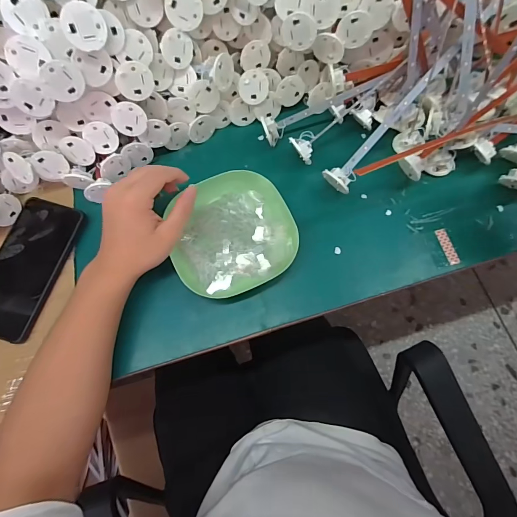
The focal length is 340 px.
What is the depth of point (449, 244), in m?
0.395
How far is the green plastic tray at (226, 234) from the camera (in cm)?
39.6
